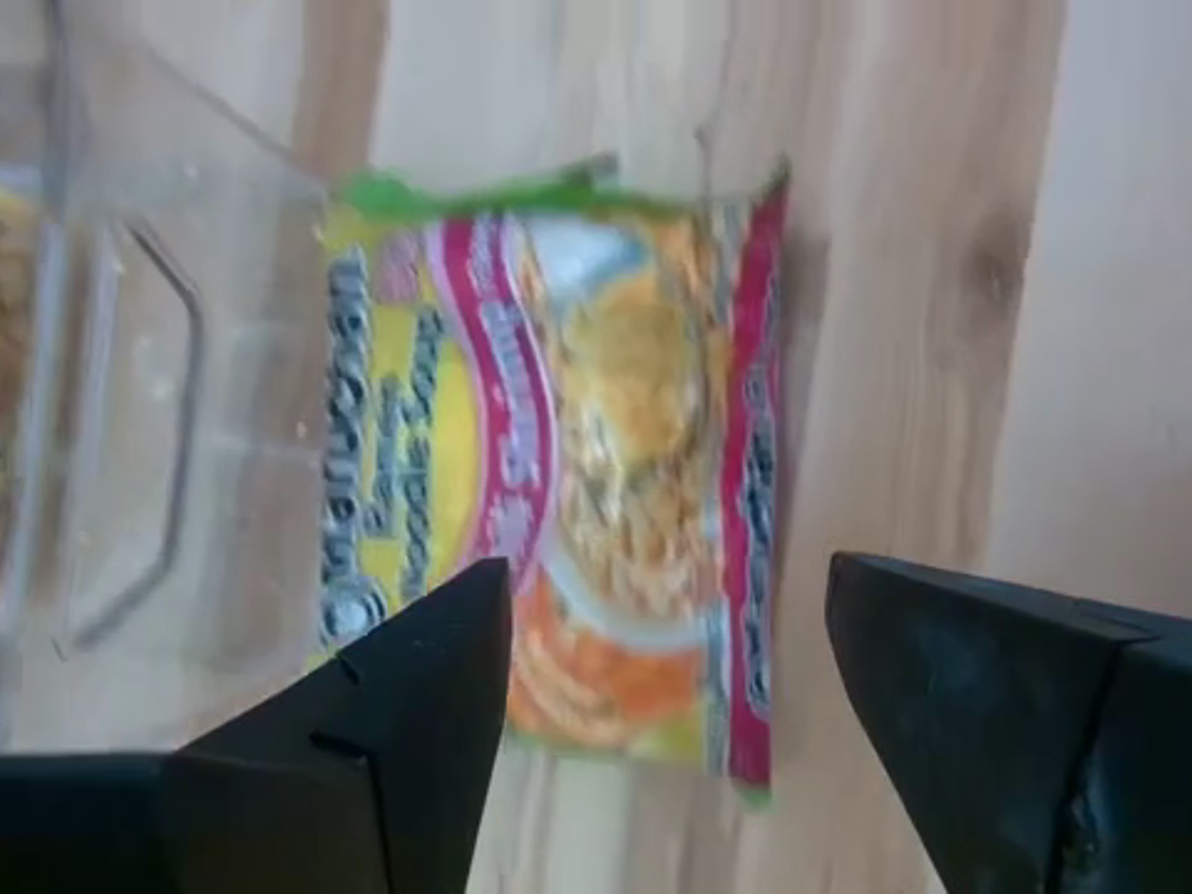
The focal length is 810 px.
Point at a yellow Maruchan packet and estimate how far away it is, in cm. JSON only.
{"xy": [555, 376], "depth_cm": 17.5}
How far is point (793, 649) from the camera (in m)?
0.195
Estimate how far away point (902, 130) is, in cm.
18.9
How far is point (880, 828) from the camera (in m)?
0.190
